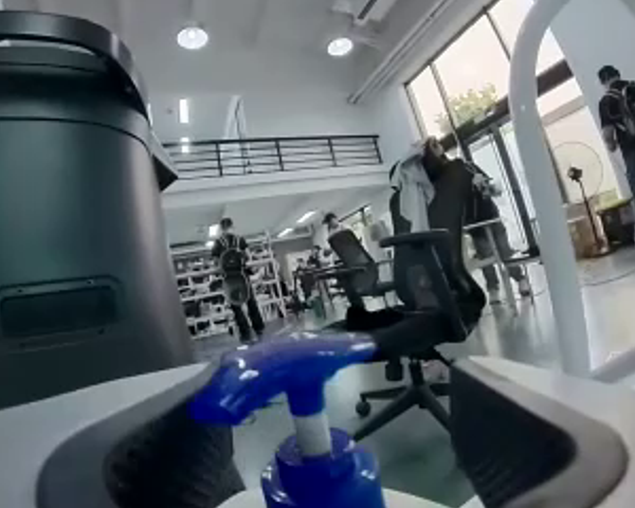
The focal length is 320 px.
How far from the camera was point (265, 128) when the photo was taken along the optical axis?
606.2 cm

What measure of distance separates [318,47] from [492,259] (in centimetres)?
581.7

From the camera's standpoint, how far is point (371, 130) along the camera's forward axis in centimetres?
716.5

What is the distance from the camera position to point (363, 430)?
1164 millimetres

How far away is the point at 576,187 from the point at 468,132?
88.50 inches

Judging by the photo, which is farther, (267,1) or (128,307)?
(267,1)

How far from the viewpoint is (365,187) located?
6745mm

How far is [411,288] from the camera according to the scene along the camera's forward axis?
132.6 centimetres

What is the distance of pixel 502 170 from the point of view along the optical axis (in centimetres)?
471.7

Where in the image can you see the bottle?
(312,502)

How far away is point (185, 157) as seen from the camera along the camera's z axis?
525.2 centimetres

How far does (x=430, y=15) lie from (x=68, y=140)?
628.3 cm

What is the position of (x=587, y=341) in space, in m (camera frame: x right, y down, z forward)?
(0.131, 0.048, 0.126)

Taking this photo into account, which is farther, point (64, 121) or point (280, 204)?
point (280, 204)

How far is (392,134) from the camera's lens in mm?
6721

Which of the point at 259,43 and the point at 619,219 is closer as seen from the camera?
the point at 619,219

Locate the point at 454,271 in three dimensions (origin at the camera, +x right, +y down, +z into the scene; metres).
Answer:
(0.497, 0.074, 1.113)

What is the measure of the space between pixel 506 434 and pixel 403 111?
723.1cm
